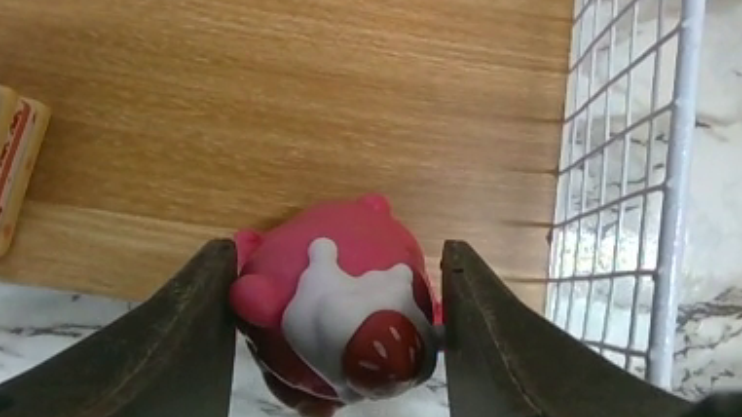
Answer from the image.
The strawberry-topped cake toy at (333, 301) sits 12.8 centimeters from the camera.
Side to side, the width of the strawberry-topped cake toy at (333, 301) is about 3.3 centimeters.
